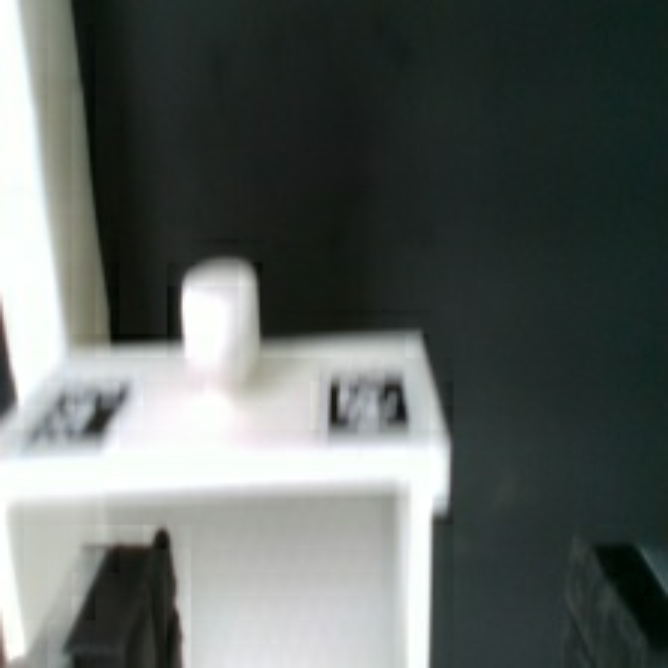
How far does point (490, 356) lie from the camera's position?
19.6 centimetres

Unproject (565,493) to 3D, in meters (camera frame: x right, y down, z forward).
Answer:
(0.100, 0.041, 0.209)

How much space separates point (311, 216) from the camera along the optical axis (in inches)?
7.26

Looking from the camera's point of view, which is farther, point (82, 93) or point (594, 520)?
point (594, 520)

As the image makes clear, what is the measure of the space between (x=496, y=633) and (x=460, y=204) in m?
0.120

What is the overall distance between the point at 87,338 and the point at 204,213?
0.169 feet

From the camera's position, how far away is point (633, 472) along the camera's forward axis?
0.207 metres

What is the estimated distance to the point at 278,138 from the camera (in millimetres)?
178

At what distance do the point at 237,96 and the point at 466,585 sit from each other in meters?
0.158

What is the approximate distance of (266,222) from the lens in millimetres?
185

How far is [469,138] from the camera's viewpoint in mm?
178

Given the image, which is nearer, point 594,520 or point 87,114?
point 87,114

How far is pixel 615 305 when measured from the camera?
19.1 cm

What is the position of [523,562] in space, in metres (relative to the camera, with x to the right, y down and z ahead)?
(0.085, 0.060, 0.217)

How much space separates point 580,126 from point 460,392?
0.239 feet

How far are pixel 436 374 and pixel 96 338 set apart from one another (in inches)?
5.40

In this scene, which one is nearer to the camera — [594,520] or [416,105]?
[416,105]

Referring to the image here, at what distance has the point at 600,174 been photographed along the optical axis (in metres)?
0.181

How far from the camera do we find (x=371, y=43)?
17.1 cm

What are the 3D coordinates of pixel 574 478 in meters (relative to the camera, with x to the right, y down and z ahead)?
(0.103, 0.037, 0.208)

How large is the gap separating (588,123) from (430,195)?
0.196 ft
